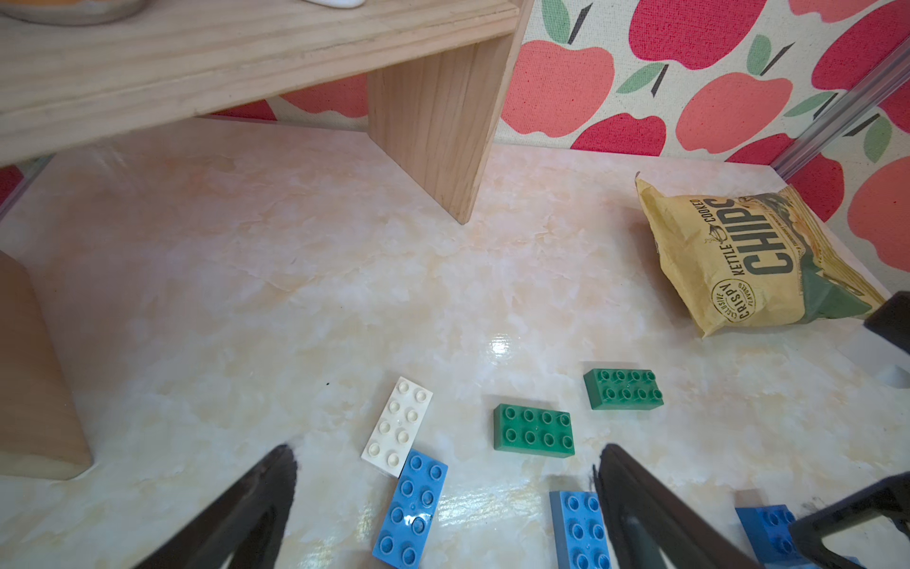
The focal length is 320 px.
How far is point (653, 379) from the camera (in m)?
0.306
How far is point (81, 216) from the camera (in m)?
0.325
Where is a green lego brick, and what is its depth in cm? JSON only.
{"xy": [532, 431], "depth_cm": 26.3}
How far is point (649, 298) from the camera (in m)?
0.392
